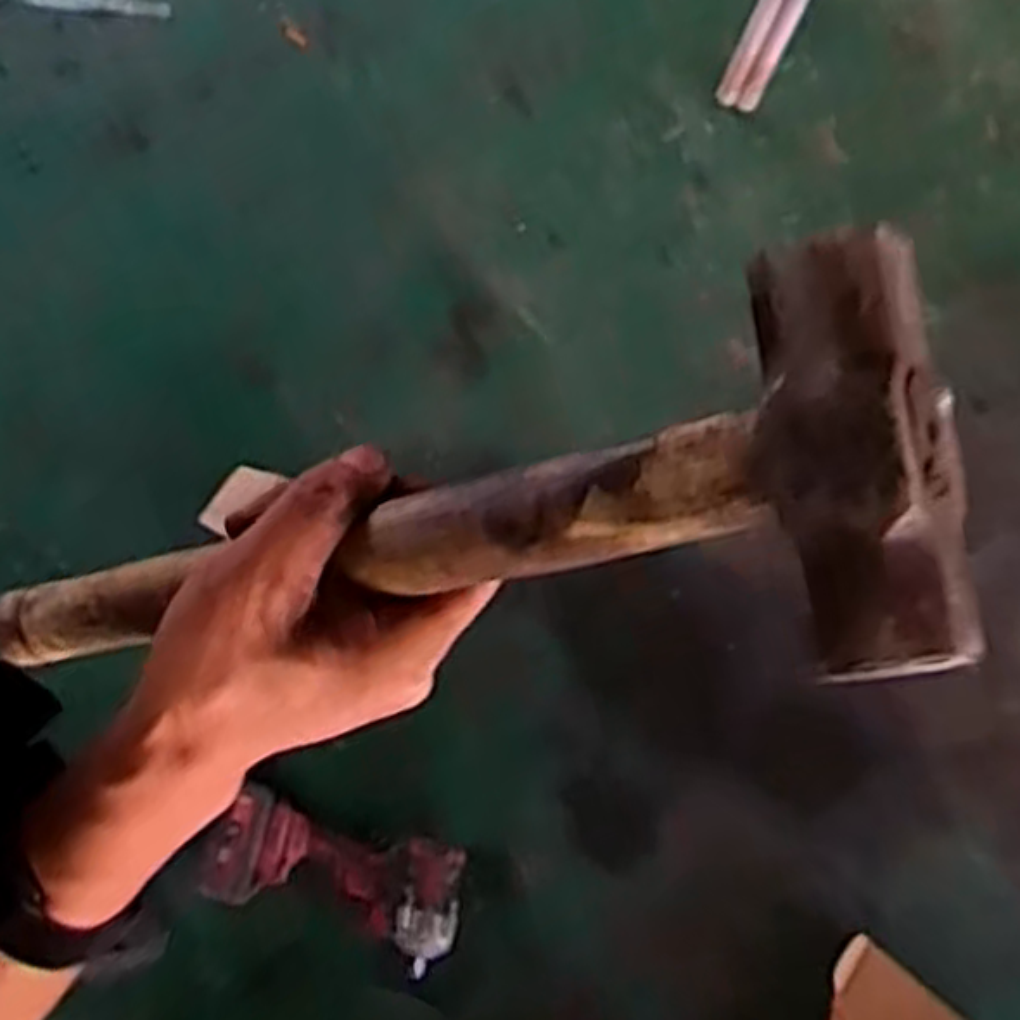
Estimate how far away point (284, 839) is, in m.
1.300
